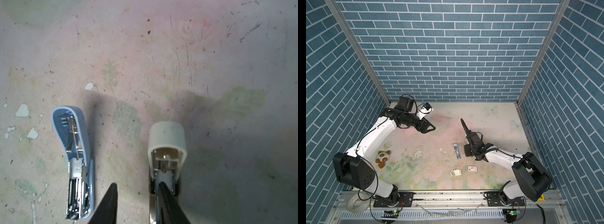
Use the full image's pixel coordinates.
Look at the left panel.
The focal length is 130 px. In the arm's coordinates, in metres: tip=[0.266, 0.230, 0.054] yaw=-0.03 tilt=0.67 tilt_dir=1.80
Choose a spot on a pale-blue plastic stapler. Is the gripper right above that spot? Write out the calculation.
Pale-blue plastic stapler: pixel (78, 155)
Where the gripper would land: (142, 174)
Error right in the picture ≈ -0.066 m
Error up in the picture ≈ 0.020 m
Picture right, in the arm's axes = (cos(yaw), sin(yaw)) = (cos(-0.03), sin(-0.03)) = (1.000, -0.030)
Picture up, in the arm's axes = (-sin(yaw), cos(yaw)) = (0.030, 1.000)
Move = error right × picture right + error up × picture up = -0.066 × (1.000, -0.030) + 0.020 × (0.030, 1.000) = (-0.065, 0.022) m
Goal = tip + move = (0.266, 0.230) + (-0.065, 0.022) = (0.201, 0.252) m
Distance to move = √((-0.065)² + 0.022²) = 0.069 m
Lined up (within 0.02 m)? 0.069 ≥ 0.02, so no
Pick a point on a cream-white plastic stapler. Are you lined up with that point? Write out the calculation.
Cream-white plastic stapler: pixel (167, 143)
Where the gripper would land: (142, 174)
Error right in the picture ≈ 0.023 m
Error up in the picture ≈ 0.033 m
Picture right, in the arm's axes = (cos(yaw), sin(yaw)) = (cos(-0.03), sin(-0.03)) = (1.000, -0.030)
Picture up, in the arm's axes = (-sin(yaw), cos(yaw)) = (0.030, 1.000)
Move = error right × picture right + error up × picture up = 0.023 × (1.000, -0.030) + 0.033 × (0.030, 1.000) = (0.024, 0.032) m
Goal = tip + move = (0.266, 0.230) + (0.024, 0.032) = (0.290, 0.262) m
Distance to move = √(0.024² + 0.032²) = 0.040 m
Lined up (within 0.02 m)? 0.040 ≥ 0.02, so no
